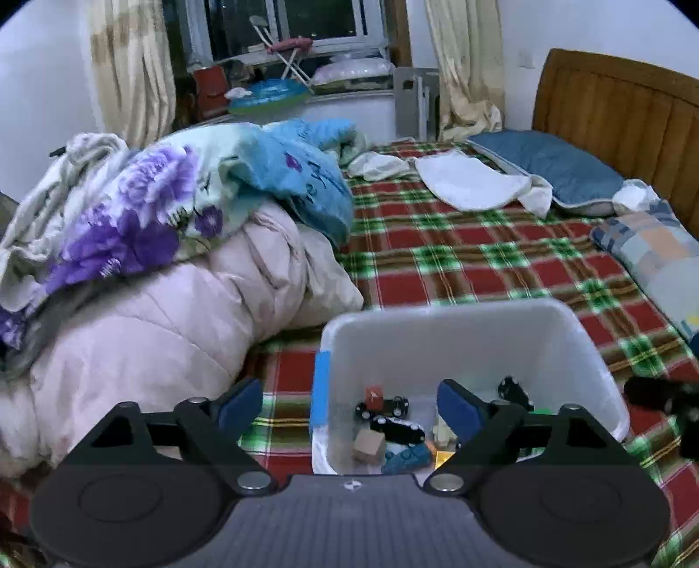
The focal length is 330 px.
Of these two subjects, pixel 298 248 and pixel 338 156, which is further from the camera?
pixel 338 156

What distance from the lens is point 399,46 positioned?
147.0cm

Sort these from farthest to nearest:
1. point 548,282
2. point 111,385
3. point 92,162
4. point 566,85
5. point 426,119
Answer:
1. point 426,119
2. point 566,85
3. point 548,282
4. point 92,162
5. point 111,385

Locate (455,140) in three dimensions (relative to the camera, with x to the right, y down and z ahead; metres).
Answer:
(0.499, -0.796, 1.319)

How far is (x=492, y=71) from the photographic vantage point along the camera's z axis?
4.643ft

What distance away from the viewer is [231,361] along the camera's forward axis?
38.7 cm

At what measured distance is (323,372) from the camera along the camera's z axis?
0.904 ft

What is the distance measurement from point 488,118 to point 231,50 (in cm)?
194.3

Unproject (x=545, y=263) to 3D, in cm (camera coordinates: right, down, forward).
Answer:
(40.2, -9.5, 57.8)

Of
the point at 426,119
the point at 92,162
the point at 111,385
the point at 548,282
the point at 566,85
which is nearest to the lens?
the point at 111,385

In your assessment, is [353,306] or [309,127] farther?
[309,127]

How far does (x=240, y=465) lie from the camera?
0.064m

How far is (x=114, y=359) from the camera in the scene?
28.0 centimetres

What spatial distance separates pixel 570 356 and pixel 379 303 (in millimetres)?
321

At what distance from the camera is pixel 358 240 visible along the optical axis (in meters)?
0.700

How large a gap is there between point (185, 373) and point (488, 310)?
0.334 m

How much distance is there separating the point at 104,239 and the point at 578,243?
895 mm

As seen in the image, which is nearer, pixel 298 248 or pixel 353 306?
pixel 298 248

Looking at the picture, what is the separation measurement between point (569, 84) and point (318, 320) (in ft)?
4.688

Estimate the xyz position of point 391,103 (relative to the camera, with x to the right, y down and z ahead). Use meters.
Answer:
(0.254, -1.253, 1.677)

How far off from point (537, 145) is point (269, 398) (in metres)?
1.144

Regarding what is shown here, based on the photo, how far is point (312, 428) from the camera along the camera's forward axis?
23.8 cm

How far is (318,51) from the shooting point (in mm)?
1789
